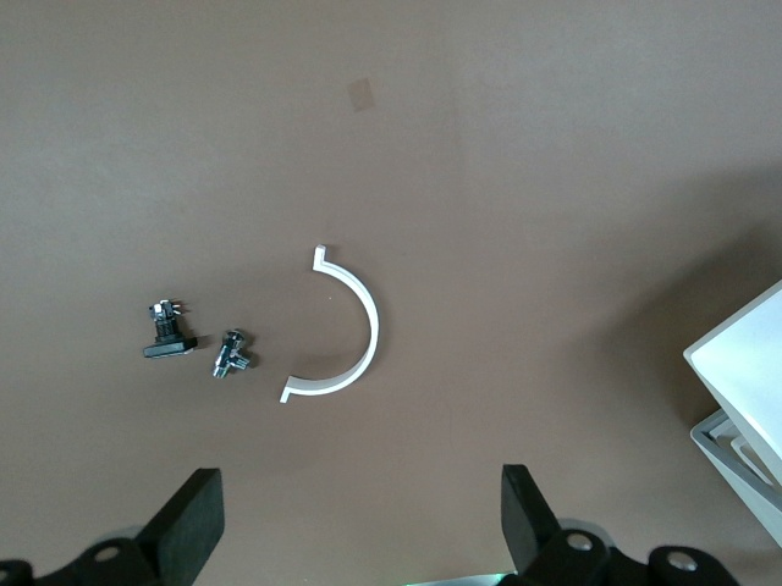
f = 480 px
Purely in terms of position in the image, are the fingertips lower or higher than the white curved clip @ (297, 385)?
lower
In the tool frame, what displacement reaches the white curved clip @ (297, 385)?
left 10.8 cm, down 7.8 cm, forward 40.1 cm
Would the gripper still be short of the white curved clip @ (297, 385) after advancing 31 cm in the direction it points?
yes
